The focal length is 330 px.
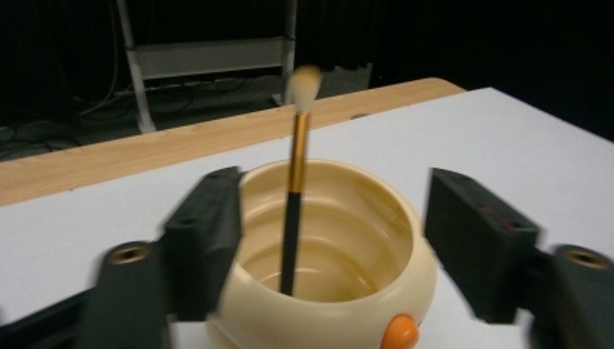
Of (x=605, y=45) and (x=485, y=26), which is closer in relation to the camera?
(x=605, y=45)

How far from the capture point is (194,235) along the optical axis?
0.07m

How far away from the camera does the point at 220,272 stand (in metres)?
0.08

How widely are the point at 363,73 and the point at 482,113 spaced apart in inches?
86.38

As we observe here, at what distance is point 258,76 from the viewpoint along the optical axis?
2220 mm

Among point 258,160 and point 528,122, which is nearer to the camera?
point 258,160

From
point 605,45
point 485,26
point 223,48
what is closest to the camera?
point 605,45

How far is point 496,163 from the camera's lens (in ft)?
1.24

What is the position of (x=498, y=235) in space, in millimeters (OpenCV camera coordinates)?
(40, 13, 69)

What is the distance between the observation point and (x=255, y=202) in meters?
0.17

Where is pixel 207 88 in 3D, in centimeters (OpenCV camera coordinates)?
(-61.8, -53.5, 206.8)

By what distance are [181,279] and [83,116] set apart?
1.99 metres

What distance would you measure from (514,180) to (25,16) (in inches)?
58.59

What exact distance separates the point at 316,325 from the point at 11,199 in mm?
314

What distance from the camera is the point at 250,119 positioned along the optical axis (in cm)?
43.6

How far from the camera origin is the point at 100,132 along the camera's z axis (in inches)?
62.48

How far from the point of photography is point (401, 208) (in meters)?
0.15

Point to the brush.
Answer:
(295, 194)
